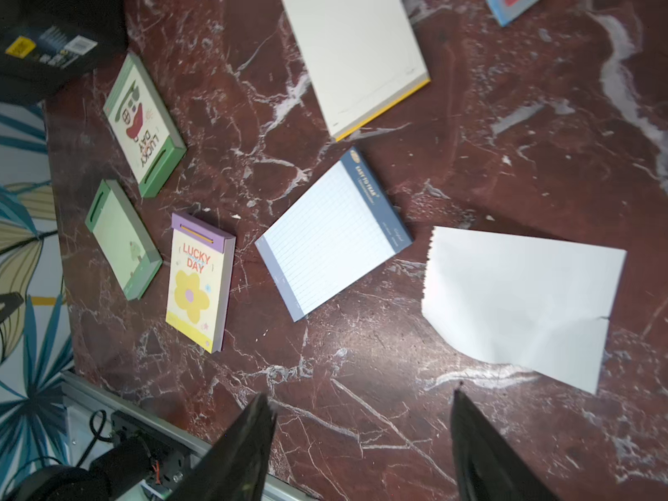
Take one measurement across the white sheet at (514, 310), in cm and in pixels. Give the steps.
True span ~ 8.8 cm
Edges: (503, 363), (530, 237)
Apparent span = sqrt((530 - 503)**2 + (363 - 237)**2) = 129 px
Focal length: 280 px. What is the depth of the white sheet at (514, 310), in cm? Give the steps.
Distance = focal length * true span / apparent span = 280 * 8.8 / 129 = 19.1 cm
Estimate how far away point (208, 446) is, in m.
0.395
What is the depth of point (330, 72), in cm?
24.2
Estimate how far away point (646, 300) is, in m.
0.180
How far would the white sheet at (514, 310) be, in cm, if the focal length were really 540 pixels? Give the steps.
Distance = focal length * true span / apparent span = 540 * 8.8 / 129 = 36.8 cm
